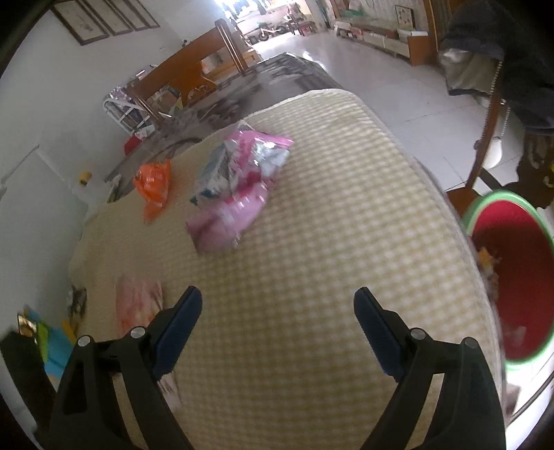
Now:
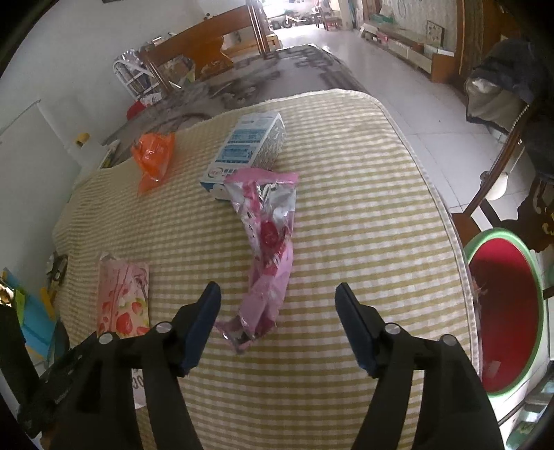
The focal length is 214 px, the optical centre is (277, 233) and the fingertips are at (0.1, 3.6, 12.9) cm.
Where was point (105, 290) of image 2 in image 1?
[122, 310]
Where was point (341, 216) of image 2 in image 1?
[328, 205]
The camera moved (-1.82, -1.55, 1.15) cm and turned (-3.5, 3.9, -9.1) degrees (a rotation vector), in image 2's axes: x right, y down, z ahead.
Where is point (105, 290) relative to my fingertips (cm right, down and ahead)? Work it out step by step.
Match in image 1: (122, 310)
Lens distortion: too large to triangulate
Estimated depth ≈ 16.4 cm
Right of the camera ≈ -18.1 cm
Down from the camera ≈ 6.1 cm
Offset = (right, down, depth) - fingertips = (-18.1, 6.1, 16.4) - (0.1, 3.6, 12.9) = (-18.2, 2.5, 3.5) cm
Between the fingers? no
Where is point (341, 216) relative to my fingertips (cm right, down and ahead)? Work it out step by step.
Match in image 1: (328, 205)
Lens distortion: small
Corrected for the turn = (328, 205) rotated by (3.5, -3.9, 9.1) degrees = (318, 199)
Parallax in x = 318 - 341 = -23 px
Pixels from centre = 318 - 277 = 41 px
Depth = (focal length · move right - pixels from centre · move ahead) / parallax = (214 · (-1.82) - 41 · 1.15) / (-23) = (-389.48 - 47.15) / (-23) = -436.63 / (-23) = 19.0 cm
Right of the camera ≈ 5.9 cm
Down from the camera ≈ -1.6 cm
Offset = (right, down, depth) - fingertips = (5.9, -1.6, 19.0) - (0.1, 3.6, 12.9) = (5.8, -5.2, 6.1) cm
Between the fingers? no
